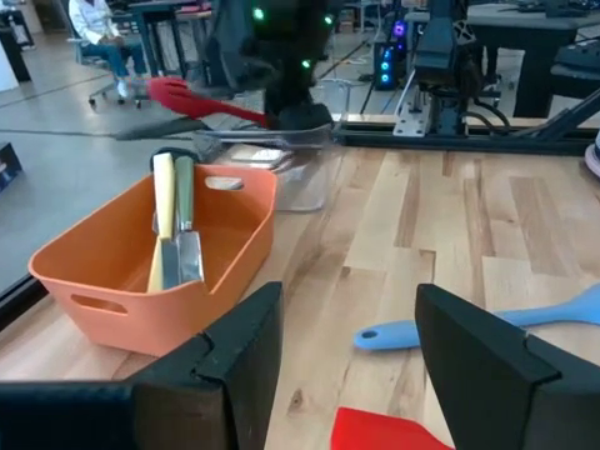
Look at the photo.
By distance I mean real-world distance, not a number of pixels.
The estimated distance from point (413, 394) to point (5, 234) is 276 centimeters.
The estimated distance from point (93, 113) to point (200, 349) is 497 centimeters.
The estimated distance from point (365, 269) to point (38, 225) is 260 centimeters.
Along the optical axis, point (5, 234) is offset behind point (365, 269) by 199 centimeters.
